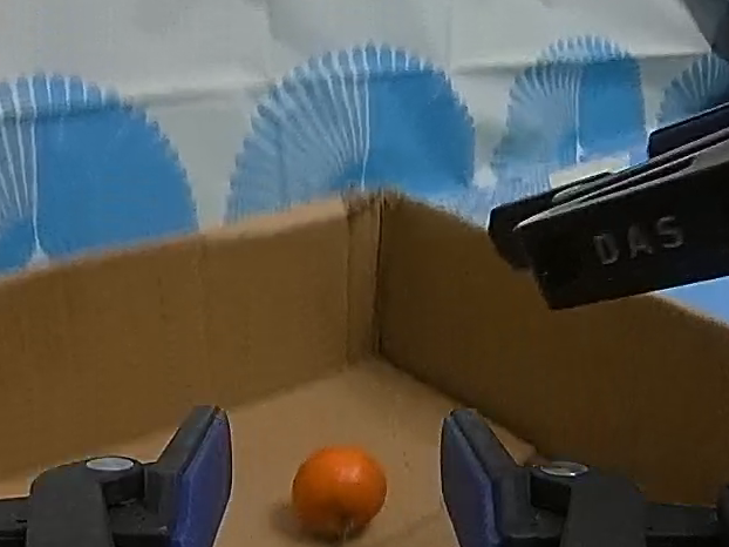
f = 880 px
Question: Is the orange fruit at (341, 488)'s width under 2 centimetres? (yes/no)
Answer: No

Question: Can you see whether the cardboard box at (361, 319) or the orange fruit at (341, 488) is farther from the camera?
Answer: The cardboard box

Question: If you stretched a string from the cardboard box at (361, 319) straight to the orange fruit at (341, 488), how long would it be?
Answer: 15.7 centimetres

